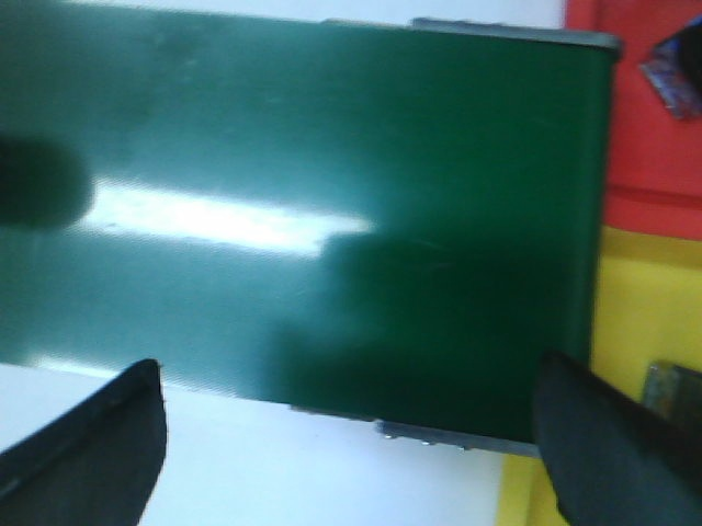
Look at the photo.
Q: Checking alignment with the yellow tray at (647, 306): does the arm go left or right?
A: Right
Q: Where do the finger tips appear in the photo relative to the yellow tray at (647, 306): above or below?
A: Below
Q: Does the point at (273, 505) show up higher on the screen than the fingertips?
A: No
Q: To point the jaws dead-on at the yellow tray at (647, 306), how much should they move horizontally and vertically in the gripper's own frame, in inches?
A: Right: 5.5 in and down: 1.8 in
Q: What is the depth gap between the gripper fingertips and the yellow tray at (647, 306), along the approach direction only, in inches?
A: 5.5 in
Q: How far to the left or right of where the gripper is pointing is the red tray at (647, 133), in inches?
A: Right: 5.6 in
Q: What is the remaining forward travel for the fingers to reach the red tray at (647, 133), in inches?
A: 6.7 in
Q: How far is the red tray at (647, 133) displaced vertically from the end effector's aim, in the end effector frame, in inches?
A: Up: 1.2 in
